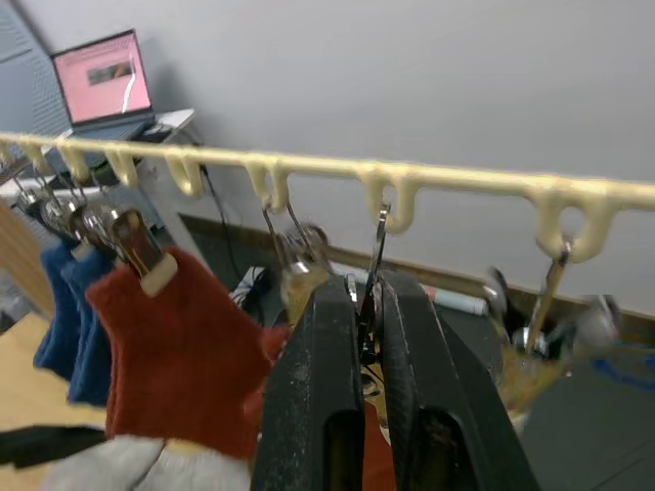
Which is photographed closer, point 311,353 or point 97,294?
point 311,353

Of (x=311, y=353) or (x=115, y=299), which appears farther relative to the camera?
(x=115, y=299)

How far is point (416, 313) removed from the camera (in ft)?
0.251

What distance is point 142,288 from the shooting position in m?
0.191

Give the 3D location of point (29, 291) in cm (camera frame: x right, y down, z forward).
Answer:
(-32.5, 5.2, 43.0)

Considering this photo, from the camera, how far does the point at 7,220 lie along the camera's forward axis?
39.7 centimetres

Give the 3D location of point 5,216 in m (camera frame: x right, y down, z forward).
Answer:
(-0.323, -0.027, 0.395)

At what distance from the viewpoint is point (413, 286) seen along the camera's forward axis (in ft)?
0.281

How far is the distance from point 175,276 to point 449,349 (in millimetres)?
170

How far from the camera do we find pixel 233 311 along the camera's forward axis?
237 mm

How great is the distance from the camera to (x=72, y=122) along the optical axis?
3.921ft

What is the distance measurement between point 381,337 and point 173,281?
149 millimetres

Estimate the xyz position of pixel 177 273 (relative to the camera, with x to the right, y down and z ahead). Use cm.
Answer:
(-7.8, 1.6, 20.8)

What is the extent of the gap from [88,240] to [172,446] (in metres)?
0.209

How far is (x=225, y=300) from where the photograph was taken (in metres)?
0.233

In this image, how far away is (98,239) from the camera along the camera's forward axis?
7.63 inches

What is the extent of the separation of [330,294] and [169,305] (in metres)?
0.148

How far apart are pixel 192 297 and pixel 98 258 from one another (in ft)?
0.166

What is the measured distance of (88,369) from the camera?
207 millimetres

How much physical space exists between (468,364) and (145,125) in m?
1.175

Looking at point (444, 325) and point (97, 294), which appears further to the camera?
point (97, 294)
